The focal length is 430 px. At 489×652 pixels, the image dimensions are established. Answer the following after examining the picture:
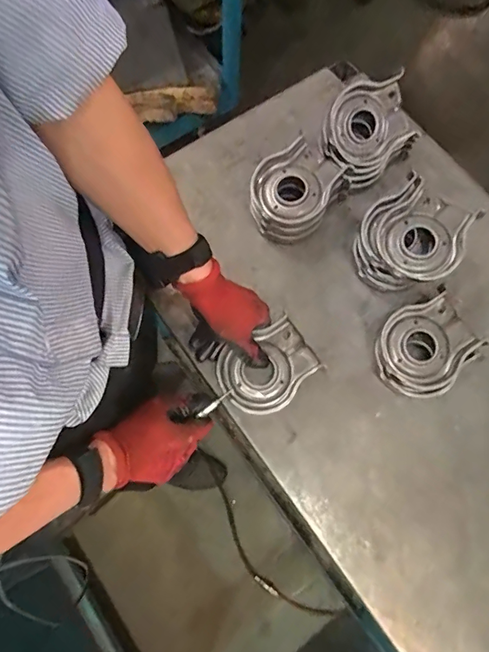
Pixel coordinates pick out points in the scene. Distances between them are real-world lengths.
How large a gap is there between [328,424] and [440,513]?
16.4cm

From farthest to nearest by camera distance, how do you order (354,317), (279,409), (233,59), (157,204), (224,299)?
(233,59) > (354,317) > (279,409) > (224,299) > (157,204)

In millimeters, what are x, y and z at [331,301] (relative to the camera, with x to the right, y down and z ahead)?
(120, -33, 592)

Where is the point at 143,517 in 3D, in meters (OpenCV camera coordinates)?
(-0.284, 0.535, 1.196)

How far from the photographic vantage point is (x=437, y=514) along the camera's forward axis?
50.2cm

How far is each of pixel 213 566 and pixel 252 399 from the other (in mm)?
838

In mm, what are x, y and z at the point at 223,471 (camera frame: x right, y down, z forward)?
(-60, 411, 1205)

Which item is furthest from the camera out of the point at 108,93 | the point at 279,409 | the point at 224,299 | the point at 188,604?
the point at 188,604

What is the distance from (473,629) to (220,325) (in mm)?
439

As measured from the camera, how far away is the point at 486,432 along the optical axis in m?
0.526

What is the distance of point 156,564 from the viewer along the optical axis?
114.8cm

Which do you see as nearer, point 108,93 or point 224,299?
point 108,93

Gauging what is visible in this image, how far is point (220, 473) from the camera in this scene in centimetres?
120.1

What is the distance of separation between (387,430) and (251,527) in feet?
2.550

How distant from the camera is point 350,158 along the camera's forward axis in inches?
24.13

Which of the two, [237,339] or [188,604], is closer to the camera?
[237,339]

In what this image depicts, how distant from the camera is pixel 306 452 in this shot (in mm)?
516

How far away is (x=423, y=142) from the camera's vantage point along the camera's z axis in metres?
0.696

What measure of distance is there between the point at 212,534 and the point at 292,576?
237 millimetres

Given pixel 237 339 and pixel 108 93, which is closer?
pixel 108 93

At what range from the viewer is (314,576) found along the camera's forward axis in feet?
3.719

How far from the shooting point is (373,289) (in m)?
0.592

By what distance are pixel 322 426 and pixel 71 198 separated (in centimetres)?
37.2
